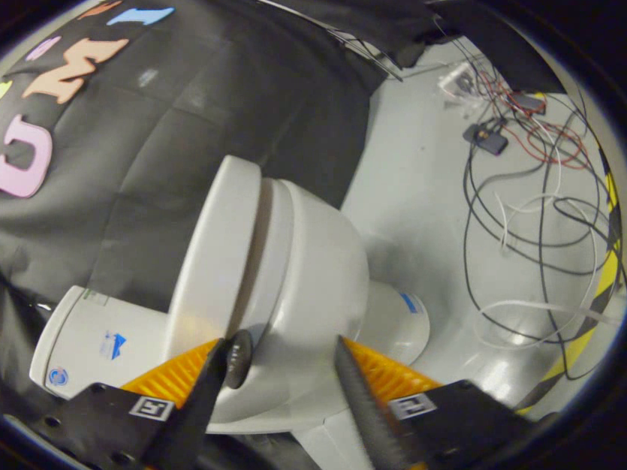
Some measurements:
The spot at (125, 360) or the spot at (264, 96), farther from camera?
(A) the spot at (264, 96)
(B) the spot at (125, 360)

A

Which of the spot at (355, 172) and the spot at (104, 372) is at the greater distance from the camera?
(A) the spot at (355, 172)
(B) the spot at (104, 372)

A

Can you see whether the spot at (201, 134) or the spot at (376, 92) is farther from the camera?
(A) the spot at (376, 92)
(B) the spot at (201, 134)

A

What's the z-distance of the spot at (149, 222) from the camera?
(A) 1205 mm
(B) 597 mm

B

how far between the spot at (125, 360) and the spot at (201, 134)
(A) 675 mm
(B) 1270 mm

A

